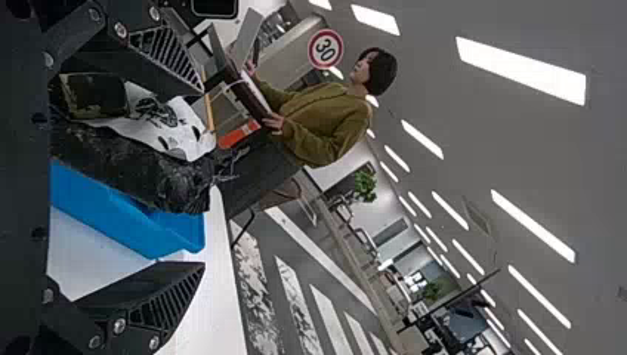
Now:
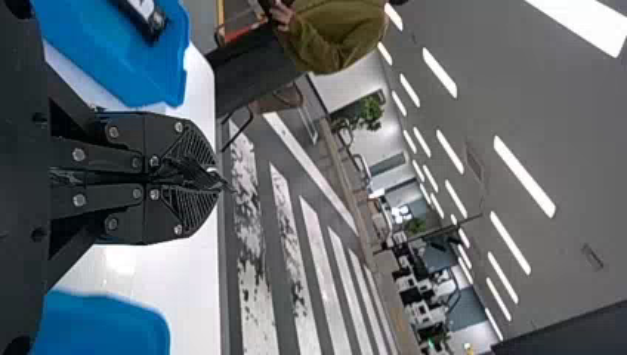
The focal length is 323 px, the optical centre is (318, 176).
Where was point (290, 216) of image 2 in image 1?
[304, 310]
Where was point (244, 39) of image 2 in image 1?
[239, 145]
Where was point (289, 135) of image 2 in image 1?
[289, 222]
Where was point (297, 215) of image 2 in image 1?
[311, 306]
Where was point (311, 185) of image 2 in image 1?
[318, 269]
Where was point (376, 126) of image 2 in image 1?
[372, 197]
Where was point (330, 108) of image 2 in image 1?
[324, 187]
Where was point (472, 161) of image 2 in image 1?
[475, 217]
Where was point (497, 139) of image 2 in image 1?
[494, 193]
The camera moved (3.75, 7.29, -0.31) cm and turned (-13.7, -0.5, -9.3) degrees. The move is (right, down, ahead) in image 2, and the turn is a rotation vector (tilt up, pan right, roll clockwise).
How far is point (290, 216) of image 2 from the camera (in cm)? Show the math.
Match in image 1: (304, 310)
Lens distortion: small
Corrected for the turn = (304, 310) rotated by (13.7, 0.5, 9.3) degrees = (294, 223)
Shift in y = 223 - 216 = 7 px, too small to triangulate
Depth: about 337.2 cm
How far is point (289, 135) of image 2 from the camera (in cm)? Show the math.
Match in image 1: (289, 222)
Lens distortion: small
Corrected for the turn = (289, 222) rotated by (13.7, 0.5, 9.3) degrees = (291, 140)
Shift in y = 140 - 135 = 5 px, too small to triangulate
Depth: about 491.8 cm
